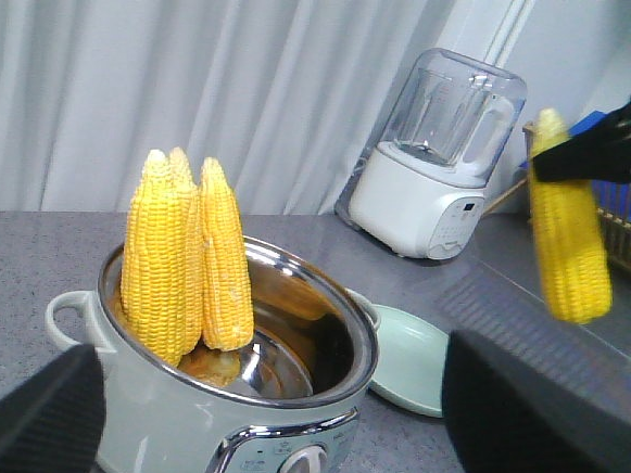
<question>how far up or down should you move the gripper, in its own frame, to line up on the pot at pixel x=243, y=449? Report lengths in cm. Answer in a sentence.</question>
<answer>Shift 18.8cm down to line up.</answer>
<question>How far should the end effector advance along its axis to be level with the pot at pixel x=243, y=449? Report lengths in cm. Tell me briefly.</question>
<answer>18.1cm ahead.</answer>
<question>Where does the pot at pixel x=243, y=449 sit laterally compared with the fingertips? Report lengths in cm. Tell me briefly.</question>
<answer>Looks like 1.5cm left.</answer>
